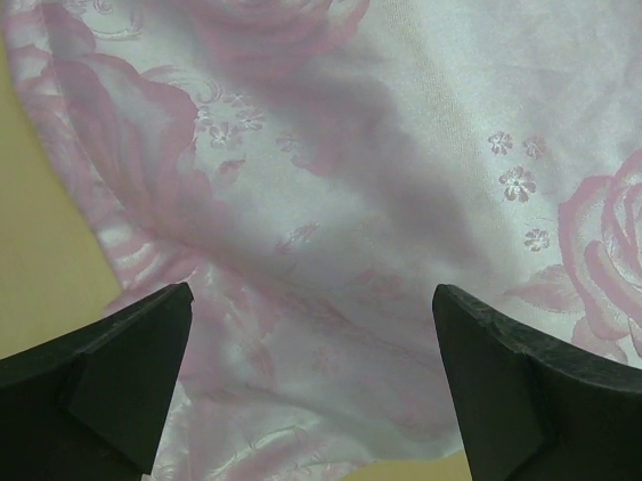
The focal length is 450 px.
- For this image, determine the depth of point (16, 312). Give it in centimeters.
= 28.3
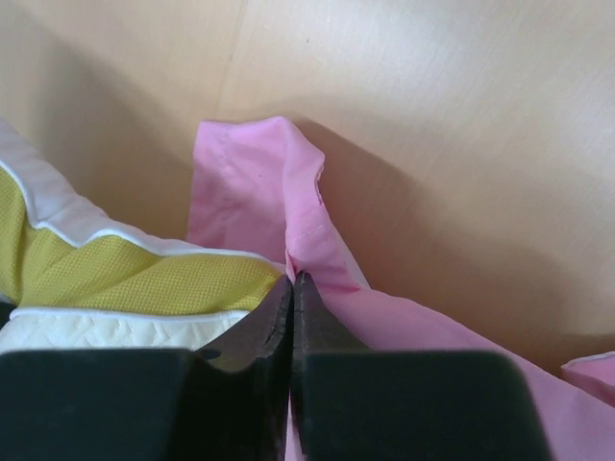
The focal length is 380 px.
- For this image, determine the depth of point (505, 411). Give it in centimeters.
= 3.0
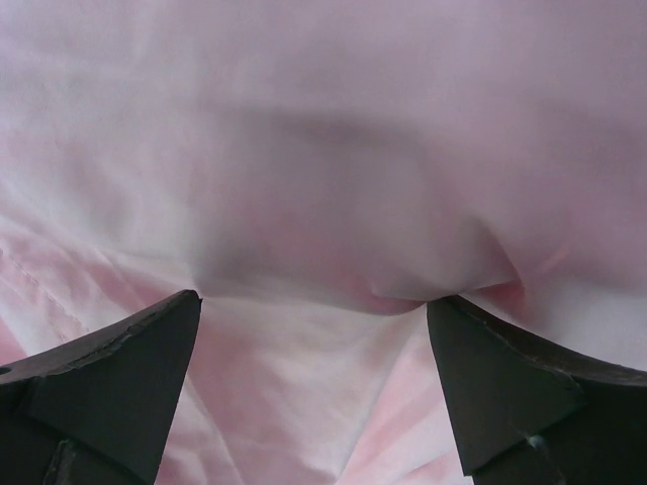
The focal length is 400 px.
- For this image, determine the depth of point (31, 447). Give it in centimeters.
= 6.6
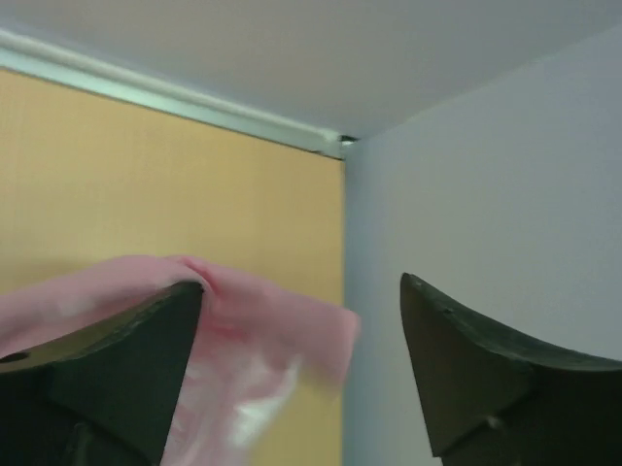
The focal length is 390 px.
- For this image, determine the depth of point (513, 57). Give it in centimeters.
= 30.9
